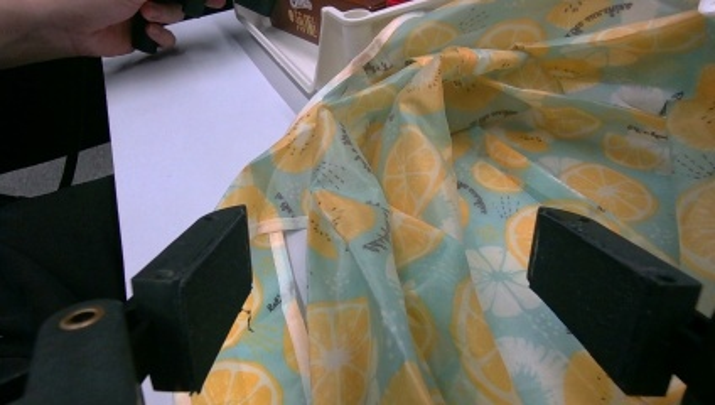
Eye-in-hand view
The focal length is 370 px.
which is deeper the spot at (56, 21) or the spot at (297, 125)
=> the spot at (56, 21)
Could you tell me how far apart the spot at (297, 125) and the bag at (471, 152) really are? In cm, please.
=> approx. 11.2 centimetres
How far is the bag at (471, 152) from me, looking through this camera? In cm, please.
=> approx. 23.8 centimetres
which is deeper the spot at (127, 179) or the spot at (152, 49)
=> the spot at (152, 49)
Give the depth of the spot at (584, 140) relative to the camera. In cm, please.
=> approx. 22.7 centimetres
Determine whether the spot at (194, 252) is positioned at a distance of less than 10 centimetres from the camera. Reply YES or NO.
=> YES
Range to the spot at (358, 71)? In cm, please.
=> approx. 22.8 centimetres
